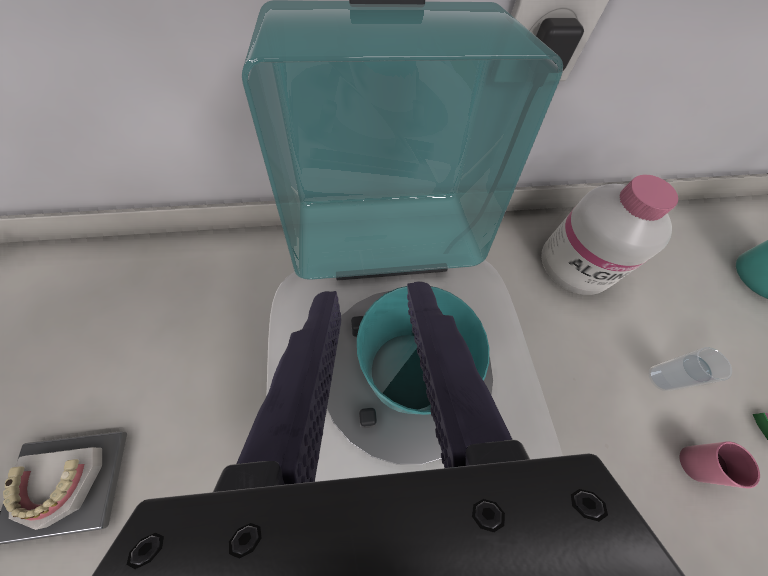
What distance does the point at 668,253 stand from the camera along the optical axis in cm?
54.0

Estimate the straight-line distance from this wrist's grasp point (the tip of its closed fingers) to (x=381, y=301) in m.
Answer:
0.051

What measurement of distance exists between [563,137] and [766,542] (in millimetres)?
516

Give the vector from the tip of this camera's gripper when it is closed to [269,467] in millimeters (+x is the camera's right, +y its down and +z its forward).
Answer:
(-19, 31, -97)

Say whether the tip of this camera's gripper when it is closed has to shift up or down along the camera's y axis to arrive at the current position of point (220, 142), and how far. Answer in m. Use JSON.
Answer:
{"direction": "up", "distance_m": 0.176}

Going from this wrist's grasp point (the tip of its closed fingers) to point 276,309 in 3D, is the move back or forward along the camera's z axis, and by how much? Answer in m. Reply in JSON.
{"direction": "forward", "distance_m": 0.124}

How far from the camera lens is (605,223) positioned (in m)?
0.397

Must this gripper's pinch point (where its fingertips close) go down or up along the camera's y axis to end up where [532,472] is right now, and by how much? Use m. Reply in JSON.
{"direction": "down", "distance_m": 0.024}

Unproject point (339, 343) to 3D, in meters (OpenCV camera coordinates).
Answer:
(-0.036, 0.045, 0.275)

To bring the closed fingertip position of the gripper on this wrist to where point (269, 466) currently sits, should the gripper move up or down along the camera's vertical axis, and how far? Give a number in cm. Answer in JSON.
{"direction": "down", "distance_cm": 3.1}

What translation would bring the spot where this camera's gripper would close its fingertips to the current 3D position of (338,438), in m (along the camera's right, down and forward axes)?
(-0.028, 0.103, 0.076)

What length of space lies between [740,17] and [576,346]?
384 millimetres

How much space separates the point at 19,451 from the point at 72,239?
28.3 centimetres

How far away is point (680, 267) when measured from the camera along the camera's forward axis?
1.733 ft

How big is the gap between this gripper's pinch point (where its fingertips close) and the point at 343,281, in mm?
140

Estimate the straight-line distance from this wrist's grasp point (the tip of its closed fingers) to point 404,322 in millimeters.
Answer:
99

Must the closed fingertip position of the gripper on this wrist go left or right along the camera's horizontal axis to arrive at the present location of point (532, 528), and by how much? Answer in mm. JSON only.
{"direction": "right", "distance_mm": 27}

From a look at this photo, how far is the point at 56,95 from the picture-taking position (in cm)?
32.2

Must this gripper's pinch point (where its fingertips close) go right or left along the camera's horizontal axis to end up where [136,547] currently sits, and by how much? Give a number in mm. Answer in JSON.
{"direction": "left", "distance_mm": 33}

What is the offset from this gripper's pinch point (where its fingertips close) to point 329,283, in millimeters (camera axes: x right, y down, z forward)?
(-44, -11, 134)
